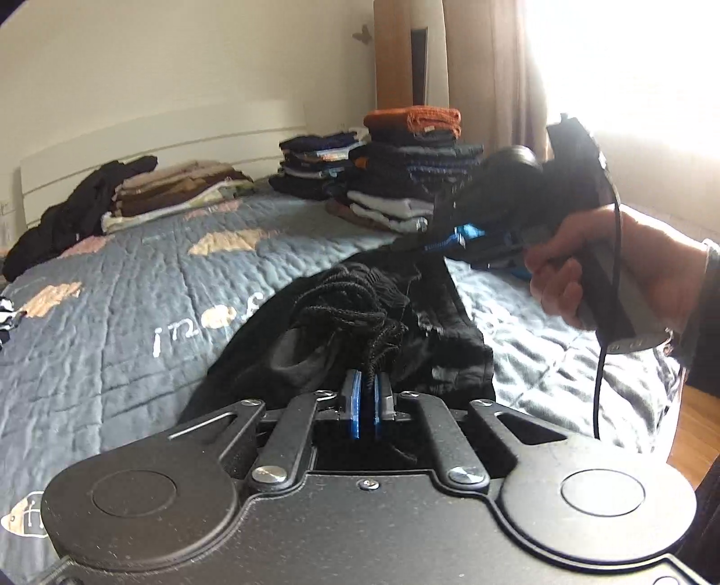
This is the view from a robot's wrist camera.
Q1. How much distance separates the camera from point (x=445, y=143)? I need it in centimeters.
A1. 74.3 cm

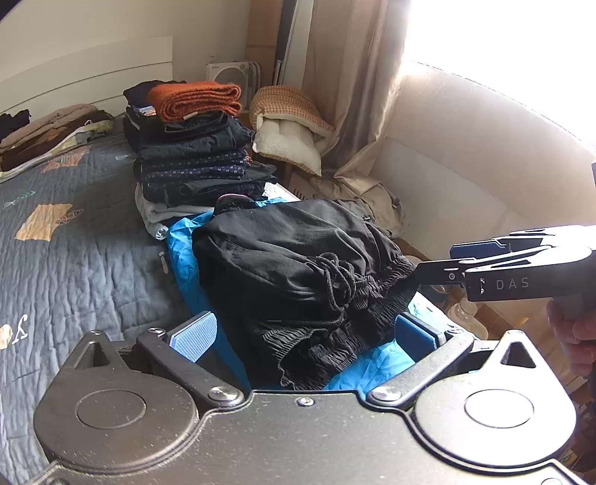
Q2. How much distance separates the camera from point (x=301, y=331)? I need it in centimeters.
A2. 29.6 cm

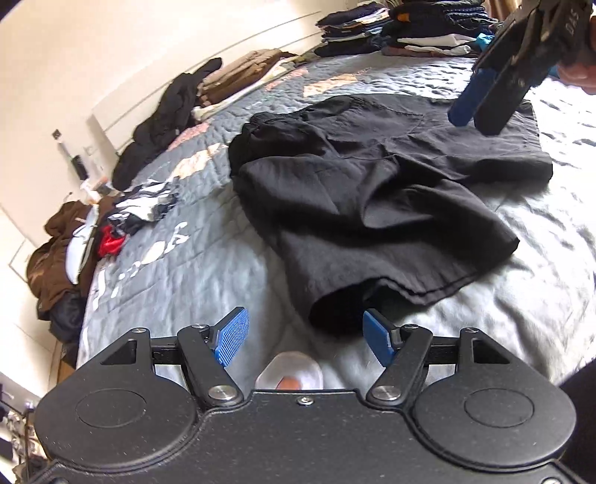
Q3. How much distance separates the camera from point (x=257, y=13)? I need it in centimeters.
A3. 131.9 cm

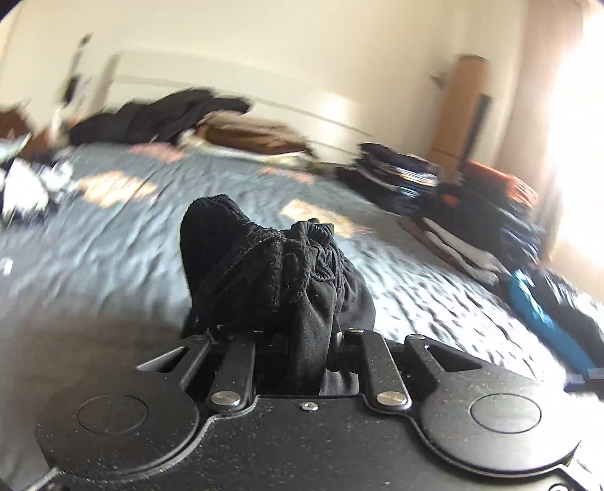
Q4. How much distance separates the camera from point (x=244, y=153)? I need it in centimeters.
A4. 116.3 cm

